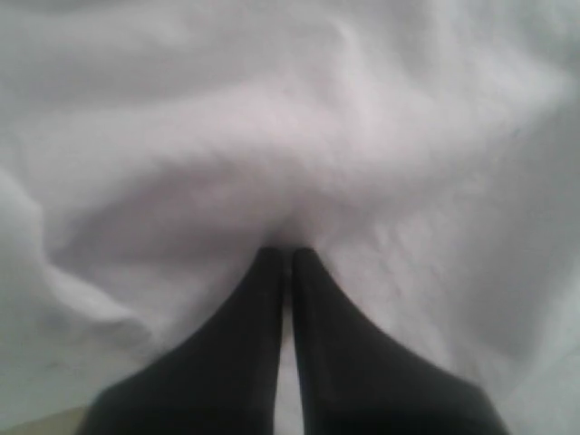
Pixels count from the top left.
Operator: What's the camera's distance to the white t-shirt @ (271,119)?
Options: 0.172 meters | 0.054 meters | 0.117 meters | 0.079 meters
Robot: 0.117 meters
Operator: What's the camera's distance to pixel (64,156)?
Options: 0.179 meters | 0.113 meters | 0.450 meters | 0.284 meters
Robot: 0.113 meters
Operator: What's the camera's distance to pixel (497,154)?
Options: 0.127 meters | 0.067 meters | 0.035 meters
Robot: 0.127 meters
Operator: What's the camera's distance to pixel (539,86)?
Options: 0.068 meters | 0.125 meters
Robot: 0.125 meters
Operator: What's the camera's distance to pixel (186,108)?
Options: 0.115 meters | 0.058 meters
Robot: 0.115 meters
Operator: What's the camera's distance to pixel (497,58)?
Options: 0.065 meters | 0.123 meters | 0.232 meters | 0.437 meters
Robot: 0.123 meters
